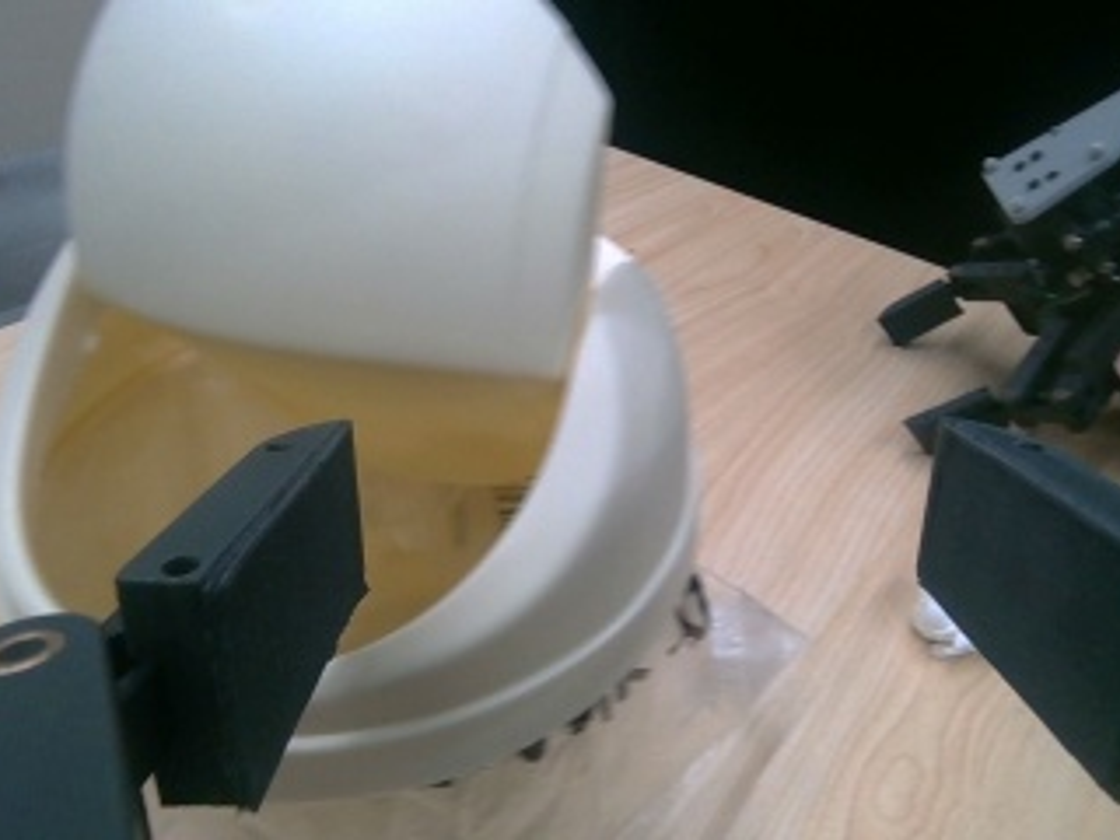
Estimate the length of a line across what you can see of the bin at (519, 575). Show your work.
Physical size ≈ 11.8 cm
Opposite edges: (5, 400), (684, 400)
Apparent size = 684 − 5 = 679 px
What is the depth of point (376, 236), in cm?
10.6
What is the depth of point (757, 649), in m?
0.237
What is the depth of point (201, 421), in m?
0.189
